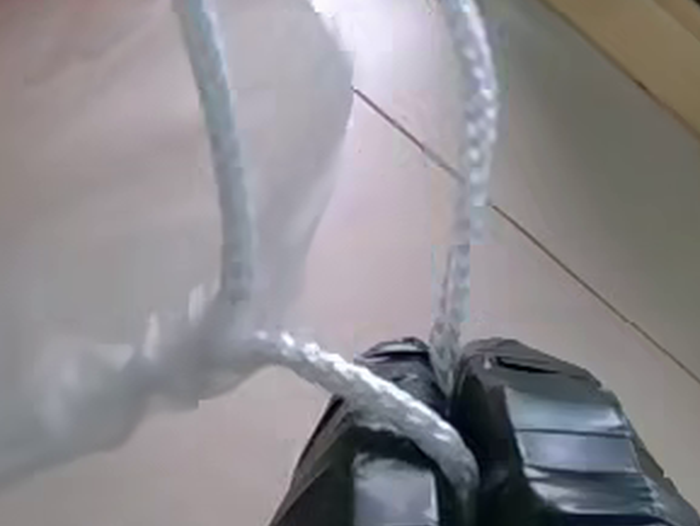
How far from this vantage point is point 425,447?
0.231ft

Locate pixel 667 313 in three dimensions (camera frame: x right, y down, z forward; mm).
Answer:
(86, 14, 260)

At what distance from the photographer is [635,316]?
0.252m

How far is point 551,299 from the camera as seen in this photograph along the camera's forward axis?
23.8 cm

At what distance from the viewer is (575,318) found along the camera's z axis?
0.780 feet

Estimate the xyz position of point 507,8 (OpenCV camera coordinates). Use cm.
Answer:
(5.3, -8.5, 32.3)

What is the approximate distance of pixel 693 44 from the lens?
12.86 inches

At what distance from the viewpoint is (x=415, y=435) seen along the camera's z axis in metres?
0.071

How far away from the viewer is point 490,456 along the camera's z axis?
0.072 meters

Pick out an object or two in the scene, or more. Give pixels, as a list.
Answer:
- white cord (478,105)

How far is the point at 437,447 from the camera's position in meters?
0.070
